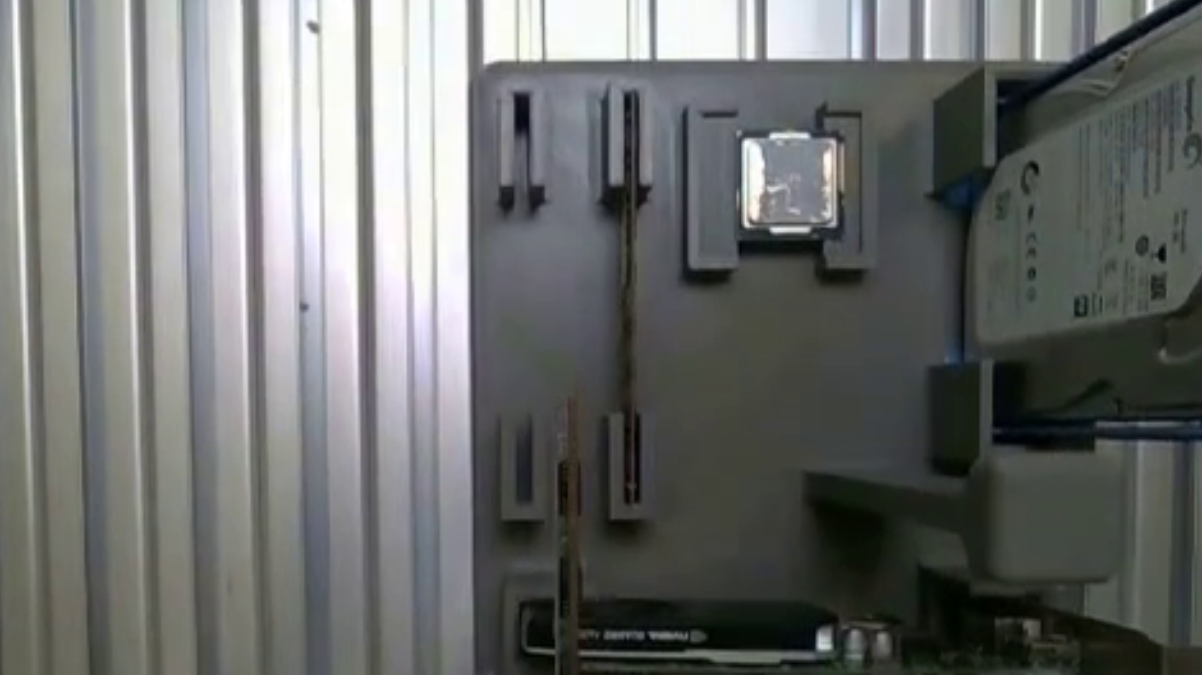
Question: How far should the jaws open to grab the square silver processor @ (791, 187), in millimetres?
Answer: About 35 millimetres

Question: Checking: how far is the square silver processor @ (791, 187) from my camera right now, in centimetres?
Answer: About 33.9 centimetres

